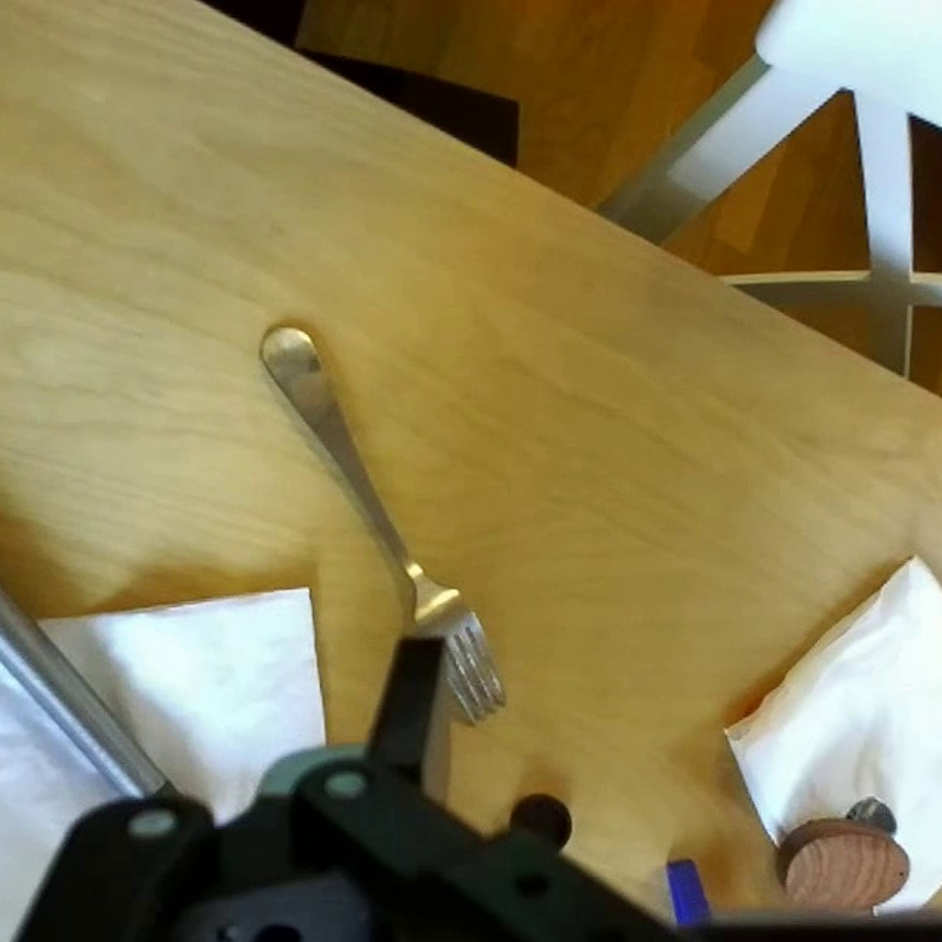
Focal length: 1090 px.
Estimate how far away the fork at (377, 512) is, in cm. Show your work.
Physical size: about 20.5 cm
Edges: (270, 330), (495, 710)
Size in pixels = sqrt((495 - 270)^2 + (710 - 330)^2) = 442 px
Depth = focal length * physical size / size in pixels = 1090 * 20.5 / 442 = 50.6 cm
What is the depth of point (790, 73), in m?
0.50
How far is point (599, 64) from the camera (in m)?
1.25
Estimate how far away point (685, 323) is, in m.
0.56
